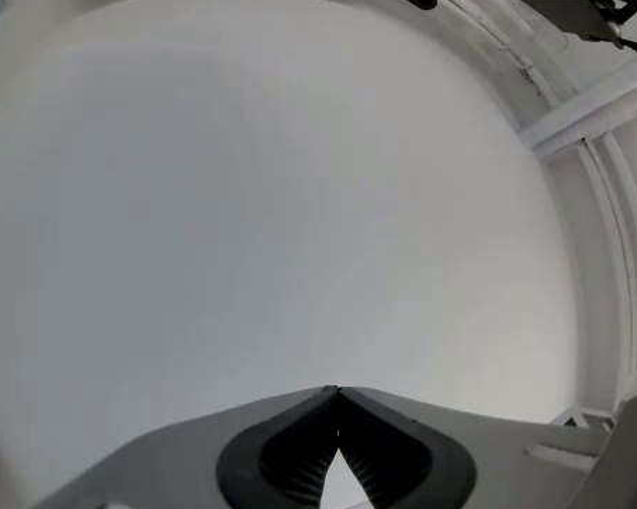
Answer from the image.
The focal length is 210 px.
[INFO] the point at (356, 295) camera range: 35 centimeters
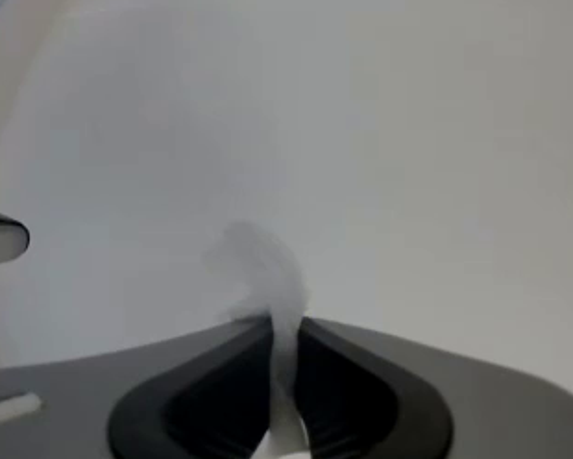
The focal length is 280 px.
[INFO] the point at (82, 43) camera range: 63 centimeters
